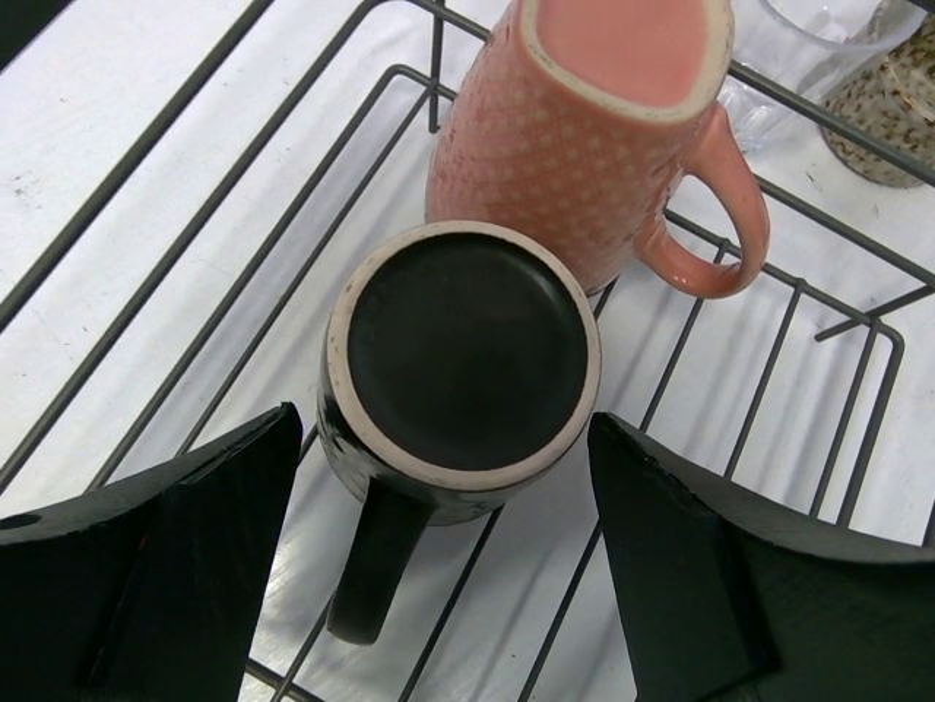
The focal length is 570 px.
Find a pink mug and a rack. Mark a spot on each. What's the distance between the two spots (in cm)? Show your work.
Pink mug: at (586, 110), depth ≈ 10.9 cm
Rack: at (868, 322), depth ≈ 20.3 cm
Offset across the image ≈ 12.7 cm
Depth offset = 20.3 − 10.9 = 9.4 cm
Straight-line distance = √(offset across the image² + depth offset²) = √(12.7² + 9.4²) = 15.8 cm
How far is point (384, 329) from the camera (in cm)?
10.3
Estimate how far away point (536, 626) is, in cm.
18.6
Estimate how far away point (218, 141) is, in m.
0.218
